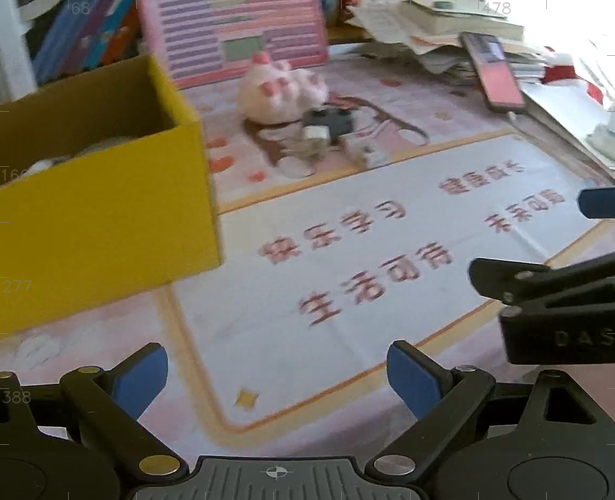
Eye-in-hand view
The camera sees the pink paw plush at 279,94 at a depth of 439 mm.
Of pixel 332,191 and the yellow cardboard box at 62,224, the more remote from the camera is pixel 332,191.
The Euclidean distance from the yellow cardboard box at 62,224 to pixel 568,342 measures 260 mm.
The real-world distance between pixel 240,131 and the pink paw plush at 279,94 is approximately 69 mm.
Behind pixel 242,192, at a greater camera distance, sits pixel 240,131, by 97 mm.
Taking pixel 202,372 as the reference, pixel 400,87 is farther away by 368 mm.
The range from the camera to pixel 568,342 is 103 mm.
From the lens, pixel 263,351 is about 249 mm away.
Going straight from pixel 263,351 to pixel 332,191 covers 185 mm.
